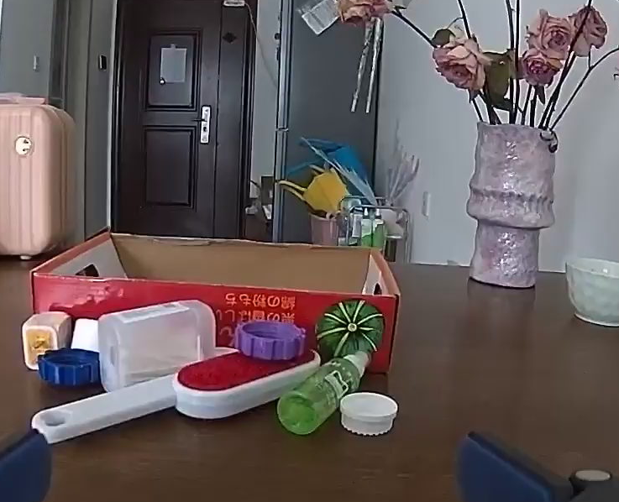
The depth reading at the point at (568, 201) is 111.7 centimeters.
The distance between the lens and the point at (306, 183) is 324.1 centimeters.
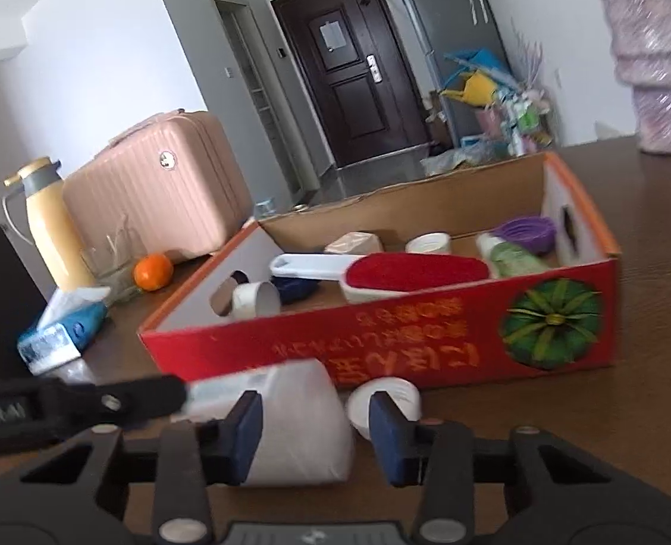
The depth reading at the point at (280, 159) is 376.9 centimeters.
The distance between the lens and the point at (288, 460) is 20.5 centimeters.
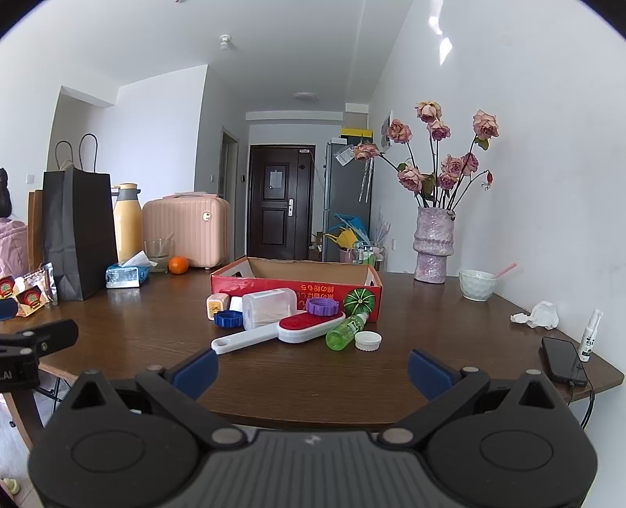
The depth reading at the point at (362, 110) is 352.7 centimeters.
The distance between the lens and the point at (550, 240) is 52.2 centimeters.
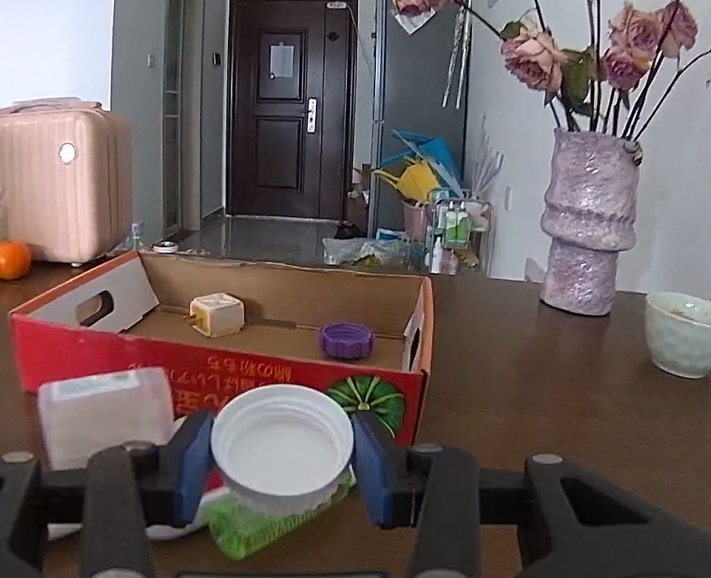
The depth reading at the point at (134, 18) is 277.9 centimeters.
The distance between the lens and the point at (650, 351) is 54.7 centimeters.
